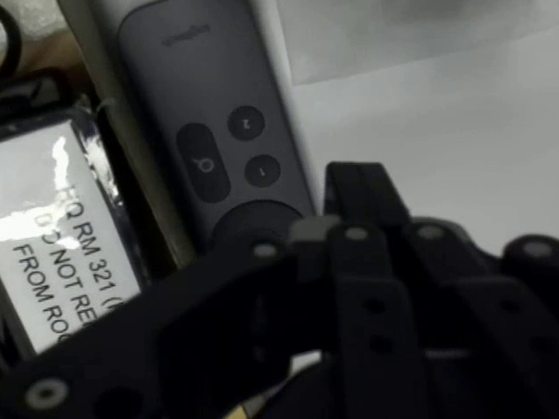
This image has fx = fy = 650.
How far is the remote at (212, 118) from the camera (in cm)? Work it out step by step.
Physical size ~ 4.4 cm
Endpoints: (161, 135), (282, 97)
Size in the image = sqrt((282 - 161)**2 + (135 - 97)**2) = 127 px
Distance = focal length * physical size / size in the image = 650 * 4.4 / 127 = 22.5 cm
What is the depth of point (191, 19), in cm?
21.3
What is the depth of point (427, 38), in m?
0.223
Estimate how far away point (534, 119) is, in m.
0.239
